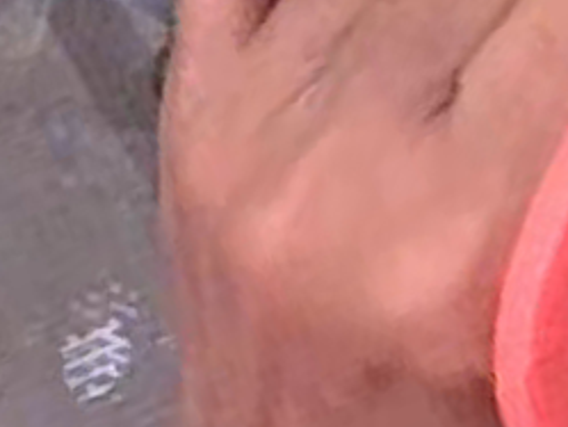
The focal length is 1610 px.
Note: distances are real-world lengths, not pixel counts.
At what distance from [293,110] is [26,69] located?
151 millimetres

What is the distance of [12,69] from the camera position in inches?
14.46

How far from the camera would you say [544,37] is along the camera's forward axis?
0.219 metres

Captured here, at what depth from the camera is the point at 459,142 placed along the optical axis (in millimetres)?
217

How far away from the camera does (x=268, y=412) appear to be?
25.1cm

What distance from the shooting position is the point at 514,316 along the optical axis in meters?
0.204

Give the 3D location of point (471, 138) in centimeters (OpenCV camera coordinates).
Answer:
(2.5, -1.0, 21.7)

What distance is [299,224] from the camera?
8.71 inches

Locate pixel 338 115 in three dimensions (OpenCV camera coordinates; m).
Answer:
(0.008, -0.014, 0.226)

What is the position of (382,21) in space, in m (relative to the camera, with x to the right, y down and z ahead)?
(0.014, -0.027, 0.230)

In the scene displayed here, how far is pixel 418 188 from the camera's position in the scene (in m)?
0.216

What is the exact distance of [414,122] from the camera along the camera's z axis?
222 millimetres

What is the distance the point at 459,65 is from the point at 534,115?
0.047 feet

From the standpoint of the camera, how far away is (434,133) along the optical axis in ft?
0.719
